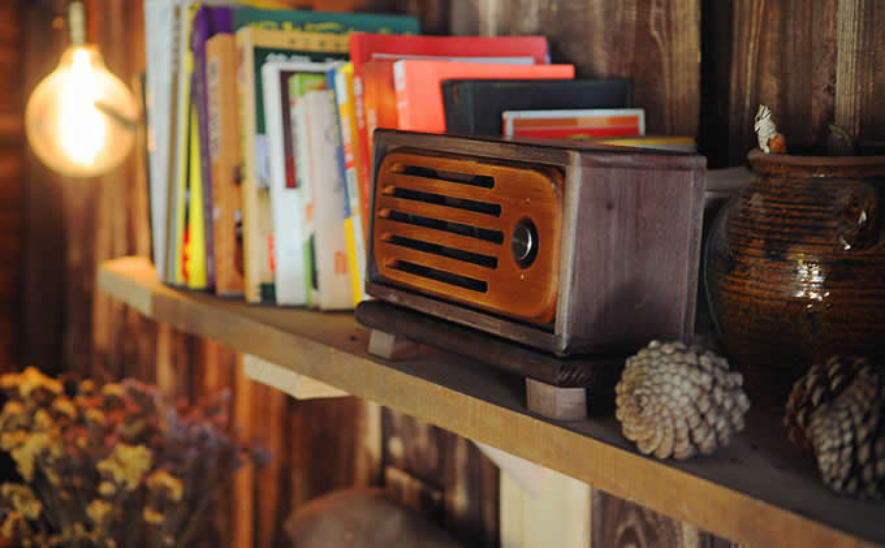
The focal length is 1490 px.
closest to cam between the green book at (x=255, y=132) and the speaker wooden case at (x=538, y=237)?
Pretty sure it's the speaker wooden case.
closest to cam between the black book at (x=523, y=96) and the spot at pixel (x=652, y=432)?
Pretty sure it's the spot at pixel (x=652, y=432).
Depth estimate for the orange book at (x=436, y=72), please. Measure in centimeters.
It's 114.4 cm away.
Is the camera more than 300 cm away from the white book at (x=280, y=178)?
no
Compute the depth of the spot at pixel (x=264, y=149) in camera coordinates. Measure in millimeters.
Somewhere near 1305 mm.
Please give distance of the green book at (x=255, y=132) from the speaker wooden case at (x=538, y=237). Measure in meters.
Straight line: 0.435 m.
